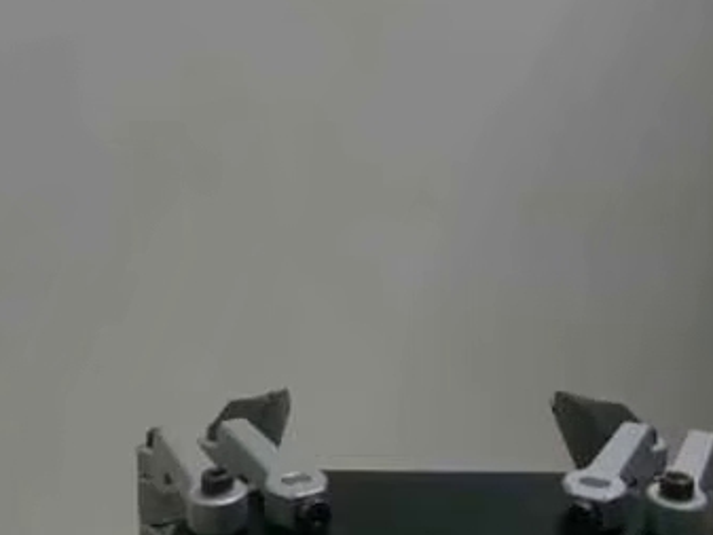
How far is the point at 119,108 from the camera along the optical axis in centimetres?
68.3

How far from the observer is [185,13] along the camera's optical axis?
69.1 centimetres

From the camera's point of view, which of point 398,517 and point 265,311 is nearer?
point 398,517

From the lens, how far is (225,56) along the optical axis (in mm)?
687

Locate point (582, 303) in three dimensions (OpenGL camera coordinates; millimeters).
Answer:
(223, -35, -672)

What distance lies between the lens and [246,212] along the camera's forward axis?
674mm

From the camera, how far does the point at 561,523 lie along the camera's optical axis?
5.74 inches

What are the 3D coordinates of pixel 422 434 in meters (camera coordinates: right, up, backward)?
(0.063, -0.157, -0.659)

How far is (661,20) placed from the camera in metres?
0.698

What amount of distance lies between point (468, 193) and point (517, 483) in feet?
1.759

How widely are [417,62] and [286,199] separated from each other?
19.2 cm

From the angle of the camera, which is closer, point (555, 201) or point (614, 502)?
point (614, 502)

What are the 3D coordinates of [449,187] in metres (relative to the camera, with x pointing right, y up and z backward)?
(0.092, 0.080, -0.679)

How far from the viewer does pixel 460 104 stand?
27.02 inches

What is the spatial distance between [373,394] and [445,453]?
0.088 metres

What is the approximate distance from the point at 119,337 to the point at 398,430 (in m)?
0.276

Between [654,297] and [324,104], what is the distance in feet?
1.244

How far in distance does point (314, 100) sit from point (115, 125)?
195mm

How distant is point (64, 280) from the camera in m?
0.667

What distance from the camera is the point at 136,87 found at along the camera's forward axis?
0.685 metres

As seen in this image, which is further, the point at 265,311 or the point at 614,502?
the point at 265,311
